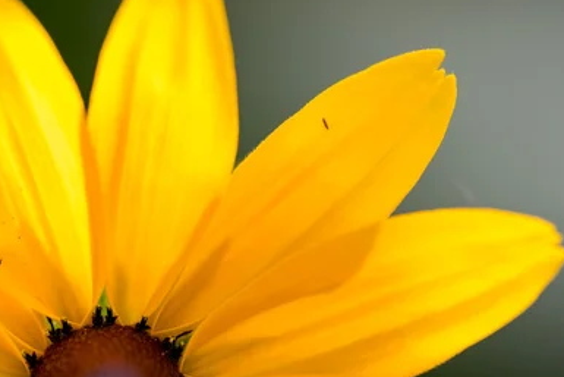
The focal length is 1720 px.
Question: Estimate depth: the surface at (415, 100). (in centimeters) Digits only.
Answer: 16.6

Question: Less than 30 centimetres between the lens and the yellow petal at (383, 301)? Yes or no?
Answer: Yes

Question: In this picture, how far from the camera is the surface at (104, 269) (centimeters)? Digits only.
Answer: 17.0

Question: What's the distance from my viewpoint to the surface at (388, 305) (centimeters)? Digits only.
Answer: 16.7

